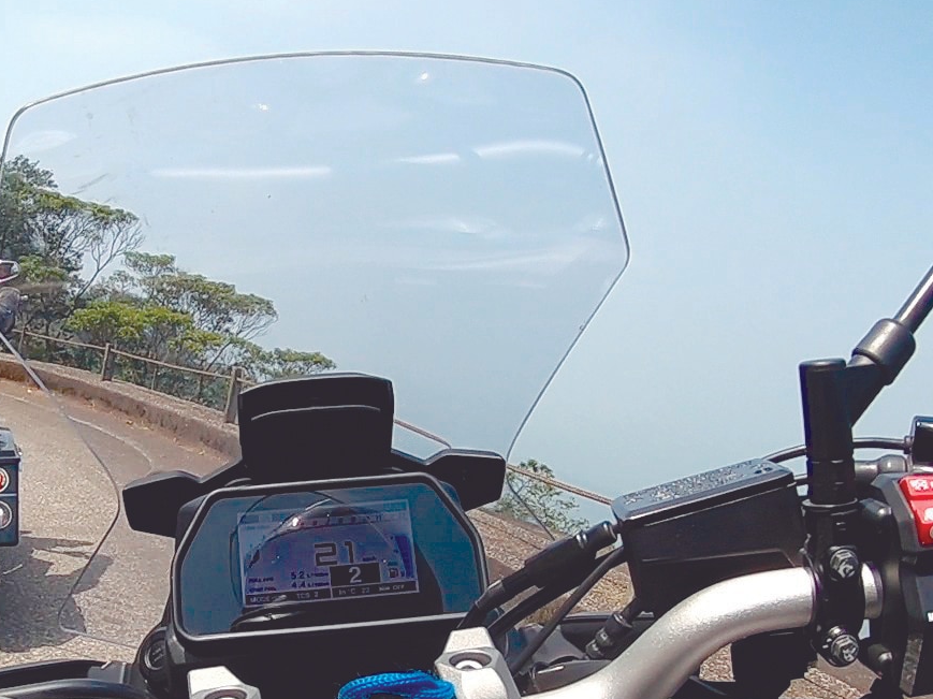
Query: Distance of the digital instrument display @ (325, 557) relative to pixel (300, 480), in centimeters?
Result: 5.1 centimeters
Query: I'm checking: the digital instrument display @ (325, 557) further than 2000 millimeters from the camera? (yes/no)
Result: no
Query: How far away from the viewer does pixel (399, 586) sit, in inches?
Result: 31.7 inches
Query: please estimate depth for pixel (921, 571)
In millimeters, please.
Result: 615 millimeters
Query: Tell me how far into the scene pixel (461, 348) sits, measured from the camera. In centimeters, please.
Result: 99.0 centimeters
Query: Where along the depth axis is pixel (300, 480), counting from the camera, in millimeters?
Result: 828 millimeters
